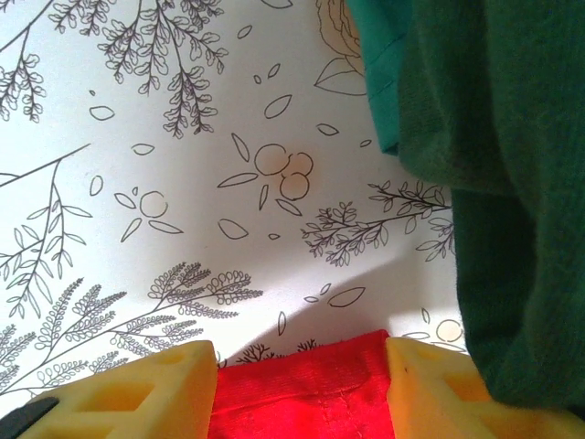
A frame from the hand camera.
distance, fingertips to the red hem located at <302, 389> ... 1.3 centimeters
